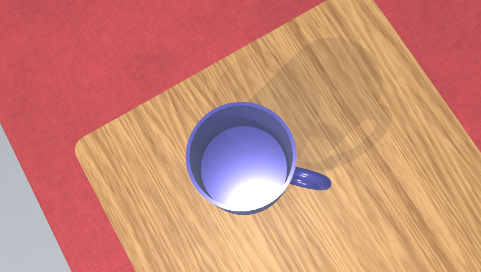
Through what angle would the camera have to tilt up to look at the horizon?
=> 78 deg
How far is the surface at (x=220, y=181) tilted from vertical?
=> 90 deg
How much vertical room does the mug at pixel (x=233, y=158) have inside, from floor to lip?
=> 2.9 in
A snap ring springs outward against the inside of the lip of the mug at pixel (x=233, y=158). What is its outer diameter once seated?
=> 3.3 in
